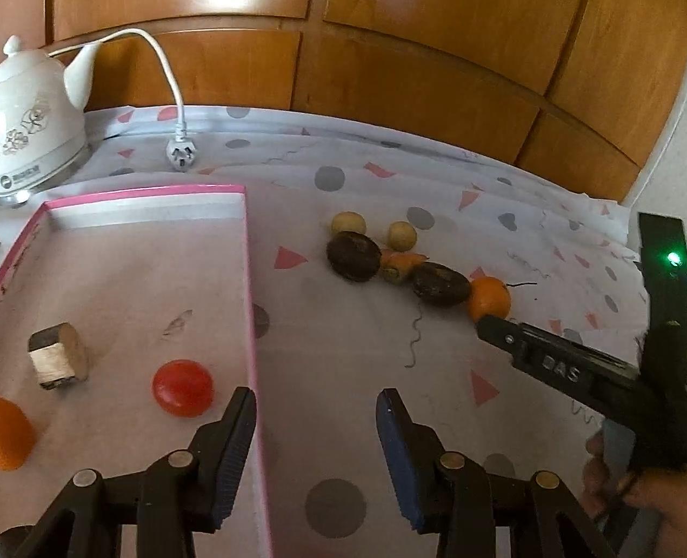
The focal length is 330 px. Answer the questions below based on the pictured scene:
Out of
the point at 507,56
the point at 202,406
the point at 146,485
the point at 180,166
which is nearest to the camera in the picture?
the point at 146,485

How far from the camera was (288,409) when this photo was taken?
16.4 centimetres

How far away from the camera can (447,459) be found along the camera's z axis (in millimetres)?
73

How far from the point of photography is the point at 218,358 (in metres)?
0.17

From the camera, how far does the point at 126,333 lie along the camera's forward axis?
16.6 centimetres

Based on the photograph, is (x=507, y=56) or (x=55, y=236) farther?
(x=507, y=56)

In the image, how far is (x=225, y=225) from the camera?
24.8 centimetres

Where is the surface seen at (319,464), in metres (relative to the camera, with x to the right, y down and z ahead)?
(-0.010, 0.092, 0.147)

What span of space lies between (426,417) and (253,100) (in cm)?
43.0

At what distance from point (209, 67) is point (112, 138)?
16.3 centimetres

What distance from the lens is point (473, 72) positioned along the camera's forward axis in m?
0.40

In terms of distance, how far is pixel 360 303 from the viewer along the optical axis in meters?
0.23

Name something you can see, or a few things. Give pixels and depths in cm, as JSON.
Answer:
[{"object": "pink tray wall", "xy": [251, 341], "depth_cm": 15.3}]

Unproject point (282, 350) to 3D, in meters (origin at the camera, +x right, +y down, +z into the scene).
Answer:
(-0.035, 0.042, 0.189)

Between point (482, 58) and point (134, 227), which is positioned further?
point (482, 58)

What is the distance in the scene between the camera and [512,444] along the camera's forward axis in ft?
0.59

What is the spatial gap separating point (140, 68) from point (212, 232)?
0.32m

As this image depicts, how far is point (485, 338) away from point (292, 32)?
0.41 meters
